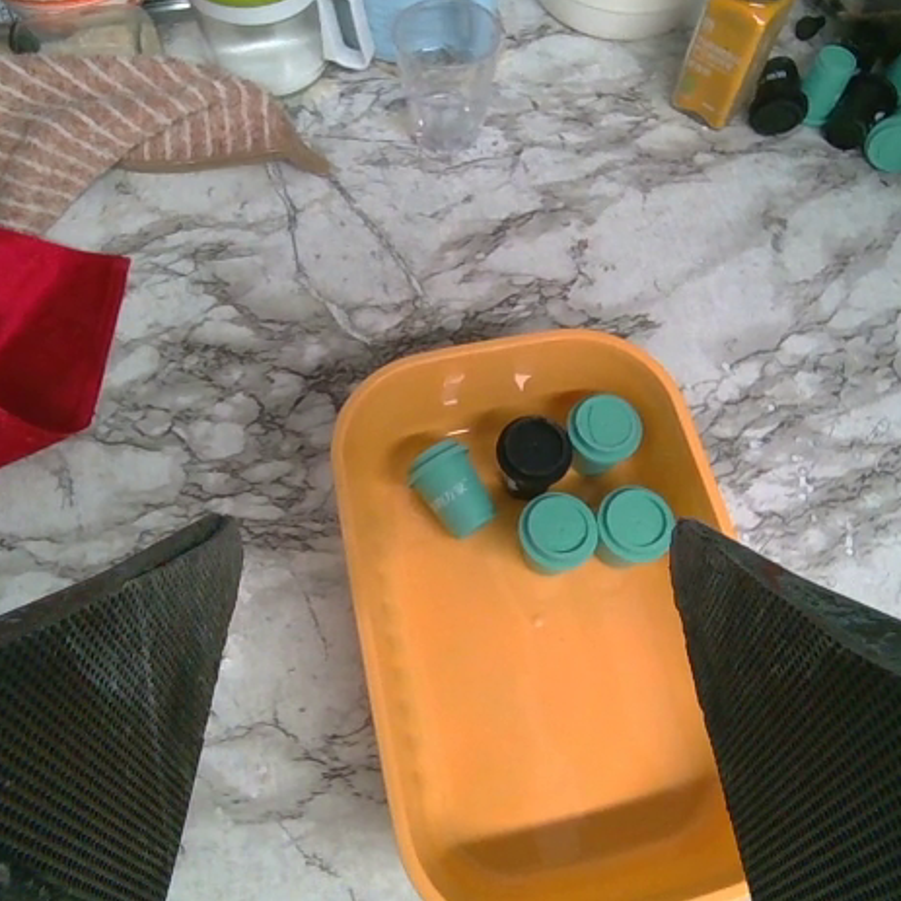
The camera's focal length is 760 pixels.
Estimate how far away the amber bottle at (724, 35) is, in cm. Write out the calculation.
Actual span ≈ 4.7 cm
Edges: (699, 23), (767, 55)
Span in pixels = sqrt((767 - 699)^2 + (55 - 23)^2) = 75 px
Depth = focal length * actual span / span in pixels = 760 * 4.7 / 75 = 47.6 cm
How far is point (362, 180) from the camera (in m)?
0.48
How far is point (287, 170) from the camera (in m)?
0.48
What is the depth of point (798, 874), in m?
0.09
